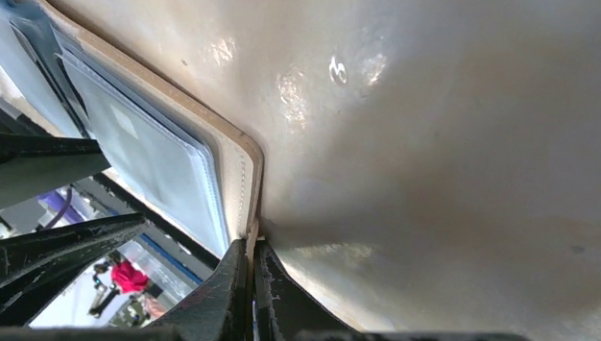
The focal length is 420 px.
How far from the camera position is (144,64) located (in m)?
0.102

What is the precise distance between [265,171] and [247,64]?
3.3 cm

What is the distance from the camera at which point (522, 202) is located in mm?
56

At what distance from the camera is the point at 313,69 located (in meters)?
0.064

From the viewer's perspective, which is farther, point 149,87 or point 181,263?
point 181,263

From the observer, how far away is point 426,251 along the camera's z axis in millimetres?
80

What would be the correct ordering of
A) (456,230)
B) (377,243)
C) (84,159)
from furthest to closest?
(84,159) → (377,243) → (456,230)

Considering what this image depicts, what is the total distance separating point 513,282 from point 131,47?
0.312ft

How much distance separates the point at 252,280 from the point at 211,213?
36 millimetres

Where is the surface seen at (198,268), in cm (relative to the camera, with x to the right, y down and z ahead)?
(-7.6, 7.3, 30.0)

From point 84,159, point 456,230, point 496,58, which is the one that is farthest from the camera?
point 84,159

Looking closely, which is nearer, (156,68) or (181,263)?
(156,68)

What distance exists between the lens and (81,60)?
116 millimetres

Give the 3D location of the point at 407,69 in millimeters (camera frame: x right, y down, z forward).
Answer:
(13, -12, 53)

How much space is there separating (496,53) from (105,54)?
0.092 m

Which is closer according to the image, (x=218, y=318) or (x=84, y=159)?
(x=218, y=318)

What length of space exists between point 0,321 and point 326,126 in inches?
5.67

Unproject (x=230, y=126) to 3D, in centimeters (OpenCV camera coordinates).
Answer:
(-1.6, -1.0, 9.5)

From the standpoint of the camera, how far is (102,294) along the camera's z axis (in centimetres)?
284.0

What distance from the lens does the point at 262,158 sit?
97 millimetres

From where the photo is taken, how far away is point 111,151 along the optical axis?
161 mm

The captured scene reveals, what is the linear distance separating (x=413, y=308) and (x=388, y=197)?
0.138 feet

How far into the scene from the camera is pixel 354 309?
0.133 m
